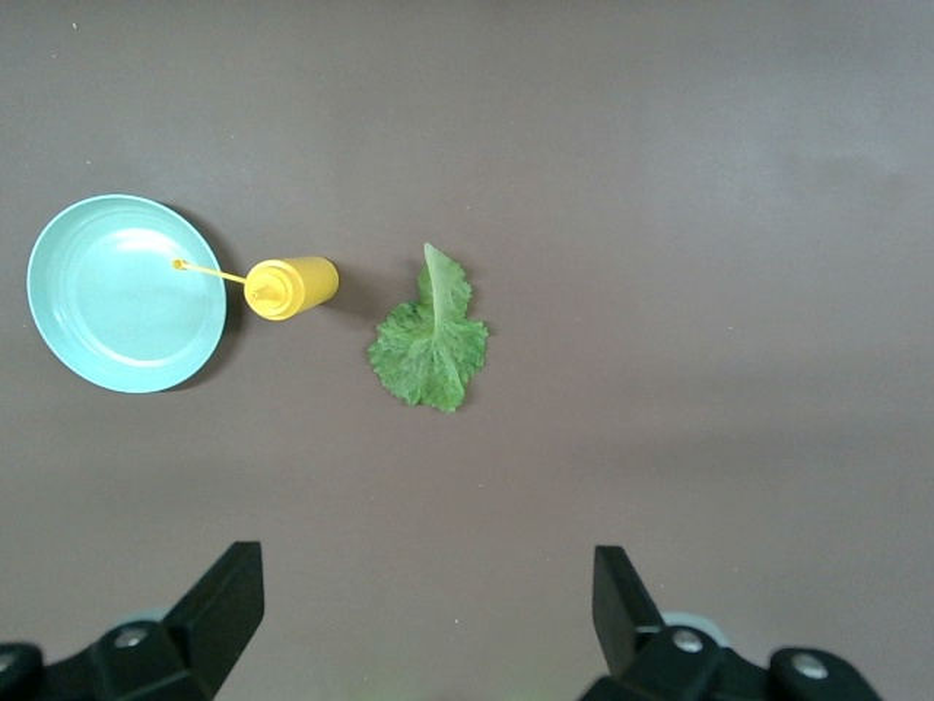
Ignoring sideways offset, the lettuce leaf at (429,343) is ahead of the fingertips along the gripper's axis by forty-two centimetres.
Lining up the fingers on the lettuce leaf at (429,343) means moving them three centimetres left and two centimetres up.
